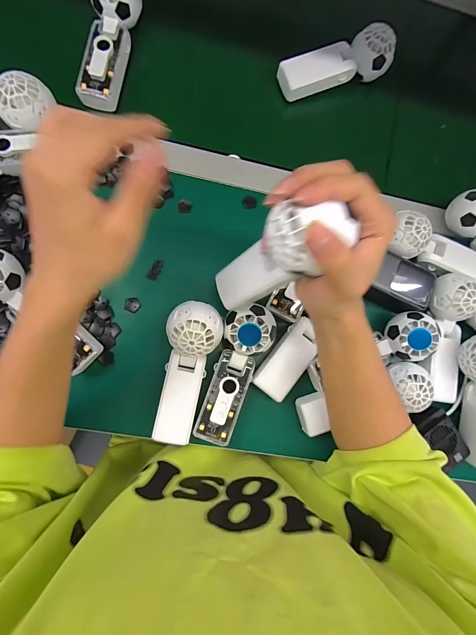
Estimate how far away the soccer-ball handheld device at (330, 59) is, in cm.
43.6
